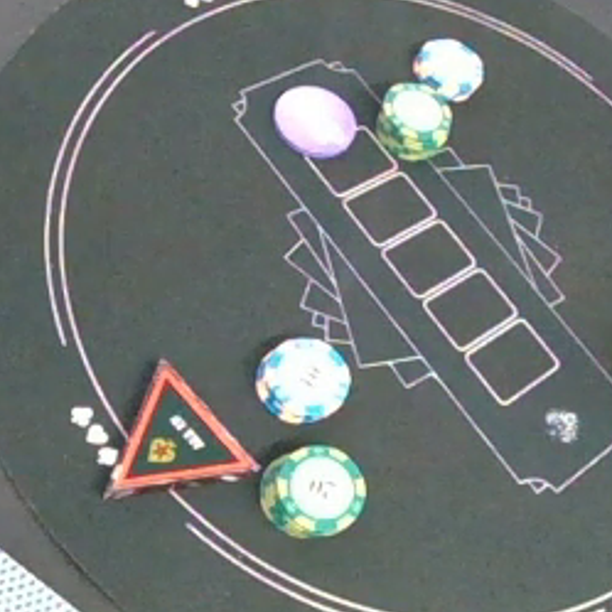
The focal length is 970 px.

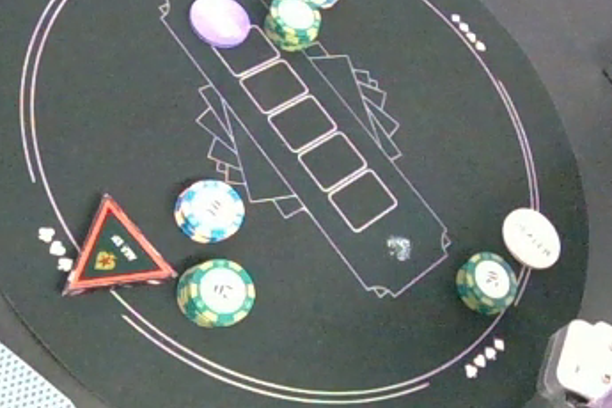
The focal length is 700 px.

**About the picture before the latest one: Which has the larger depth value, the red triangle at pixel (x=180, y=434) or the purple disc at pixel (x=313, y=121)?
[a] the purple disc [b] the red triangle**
a

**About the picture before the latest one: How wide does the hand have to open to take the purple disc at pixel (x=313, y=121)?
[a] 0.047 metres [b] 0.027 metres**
a

